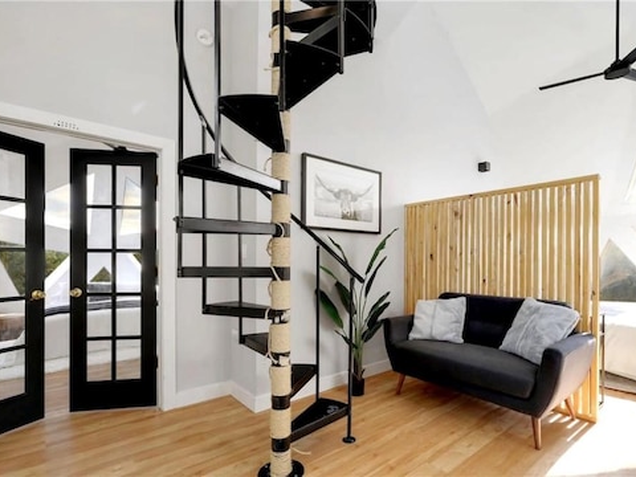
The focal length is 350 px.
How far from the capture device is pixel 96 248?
2.85 meters

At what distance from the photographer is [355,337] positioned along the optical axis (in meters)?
3.00

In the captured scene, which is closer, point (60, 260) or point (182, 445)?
point (182, 445)

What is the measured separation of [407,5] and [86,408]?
4.52 meters

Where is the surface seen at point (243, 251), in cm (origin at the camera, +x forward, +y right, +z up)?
(283, -57, -10)

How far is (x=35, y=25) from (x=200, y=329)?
226cm

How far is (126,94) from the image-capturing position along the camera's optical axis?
8.53 ft

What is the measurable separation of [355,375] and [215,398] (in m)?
1.17

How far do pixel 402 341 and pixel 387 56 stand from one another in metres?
2.92

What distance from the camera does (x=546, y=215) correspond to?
8.42ft

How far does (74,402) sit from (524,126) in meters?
5.78

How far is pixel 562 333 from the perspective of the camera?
2.19 meters

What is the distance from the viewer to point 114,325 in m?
2.85

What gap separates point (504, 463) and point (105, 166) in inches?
134

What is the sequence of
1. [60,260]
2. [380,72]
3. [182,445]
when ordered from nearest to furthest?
[182,445]
[380,72]
[60,260]

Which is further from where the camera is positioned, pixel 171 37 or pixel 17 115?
pixel 171 37

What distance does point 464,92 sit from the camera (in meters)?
4.44

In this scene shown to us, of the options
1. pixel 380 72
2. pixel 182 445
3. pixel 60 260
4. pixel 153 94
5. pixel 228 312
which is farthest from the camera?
pixel 60 260

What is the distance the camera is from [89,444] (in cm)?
231

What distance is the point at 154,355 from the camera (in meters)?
2.84

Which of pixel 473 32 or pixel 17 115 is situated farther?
pixel 473 32

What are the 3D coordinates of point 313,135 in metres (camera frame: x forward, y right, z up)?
(3.11, -0.02, 0.92)

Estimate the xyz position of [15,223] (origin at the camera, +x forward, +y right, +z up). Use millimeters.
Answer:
(2599, -2040, 105)
